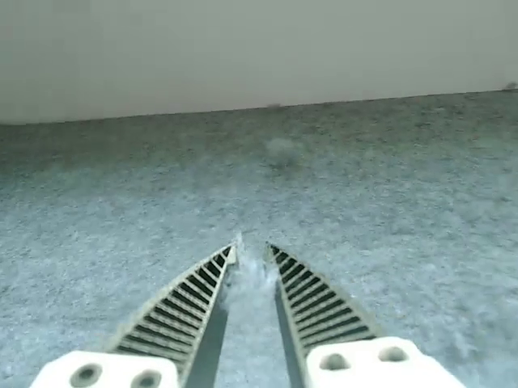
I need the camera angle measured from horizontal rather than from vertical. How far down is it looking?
About 39 degrees
